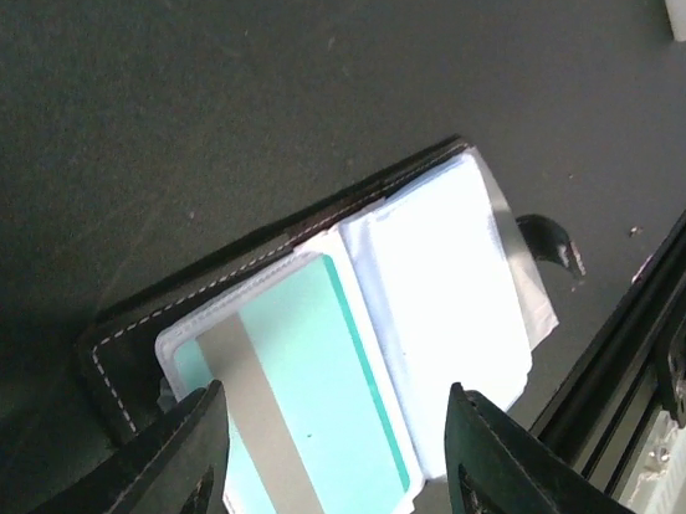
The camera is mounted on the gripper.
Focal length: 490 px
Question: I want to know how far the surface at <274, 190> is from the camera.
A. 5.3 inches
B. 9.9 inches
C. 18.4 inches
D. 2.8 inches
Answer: A. 5.3 inches

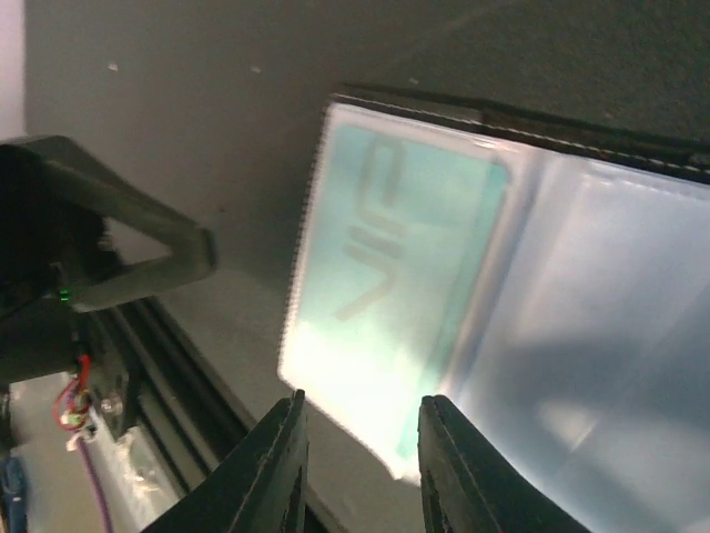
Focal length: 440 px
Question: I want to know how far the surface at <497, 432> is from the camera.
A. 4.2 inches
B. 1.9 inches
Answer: A. 4.2 inches

